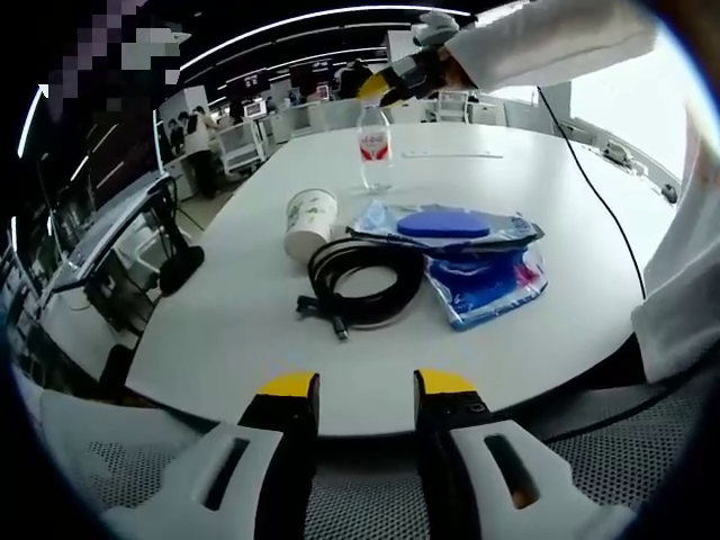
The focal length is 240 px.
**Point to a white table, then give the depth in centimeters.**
[540, 338], 17.2 centimeters

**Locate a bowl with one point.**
Not in the image.

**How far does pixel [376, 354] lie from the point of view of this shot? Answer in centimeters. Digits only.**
19.0

